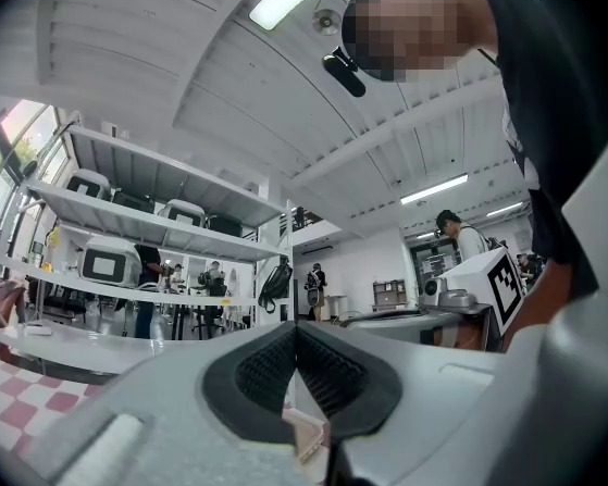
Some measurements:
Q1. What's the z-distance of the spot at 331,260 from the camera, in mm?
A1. 5603mm

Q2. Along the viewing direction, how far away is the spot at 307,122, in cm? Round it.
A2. 179cm

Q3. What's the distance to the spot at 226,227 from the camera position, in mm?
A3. 1278mm

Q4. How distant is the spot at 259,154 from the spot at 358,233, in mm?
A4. 3522mm

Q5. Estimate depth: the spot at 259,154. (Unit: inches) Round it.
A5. 88in

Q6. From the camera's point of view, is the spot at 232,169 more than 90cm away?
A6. Yes

